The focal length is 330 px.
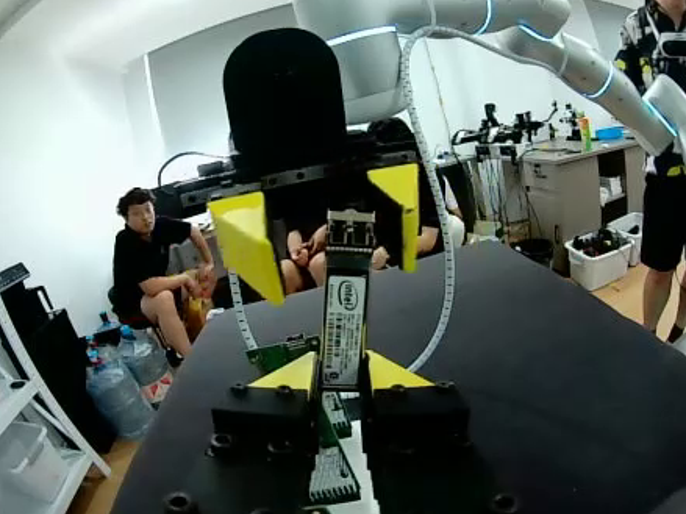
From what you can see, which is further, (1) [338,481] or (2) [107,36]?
(2) [107,36]

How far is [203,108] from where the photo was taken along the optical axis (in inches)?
100.36

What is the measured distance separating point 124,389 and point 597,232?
105.75 inches

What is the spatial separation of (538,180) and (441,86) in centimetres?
135.0

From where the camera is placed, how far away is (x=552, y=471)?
7.82 inches

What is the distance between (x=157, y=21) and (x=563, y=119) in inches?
141.93

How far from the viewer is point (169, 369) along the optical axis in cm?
161.2

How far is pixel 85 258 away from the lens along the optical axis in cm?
181.4

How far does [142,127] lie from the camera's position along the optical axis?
8.356 ft

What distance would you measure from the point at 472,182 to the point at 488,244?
2029 millimetres

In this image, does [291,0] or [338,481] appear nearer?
[338,481]

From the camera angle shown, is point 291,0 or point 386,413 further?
point 291,0

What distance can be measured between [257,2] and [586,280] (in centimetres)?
323.9

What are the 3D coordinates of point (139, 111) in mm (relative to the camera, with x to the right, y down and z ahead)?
(-1962, -1358, 2496)

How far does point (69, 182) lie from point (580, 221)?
3.432m

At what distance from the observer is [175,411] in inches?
15.97

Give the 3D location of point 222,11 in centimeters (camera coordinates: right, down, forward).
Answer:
(-105.1, -210.4, 212.5)

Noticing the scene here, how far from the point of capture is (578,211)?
160.8cm

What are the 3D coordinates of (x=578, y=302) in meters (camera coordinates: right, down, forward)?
(0.355, 0.076, 0.402)

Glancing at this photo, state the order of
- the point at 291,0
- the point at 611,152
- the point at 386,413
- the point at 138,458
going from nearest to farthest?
the point at 386,413 → the point at 138,458 → the point at 611,152 → the point at 291,0

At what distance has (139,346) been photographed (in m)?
1.452

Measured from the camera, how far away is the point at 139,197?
1473mm

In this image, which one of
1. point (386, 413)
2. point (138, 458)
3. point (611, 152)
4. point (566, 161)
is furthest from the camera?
point (611, 152)
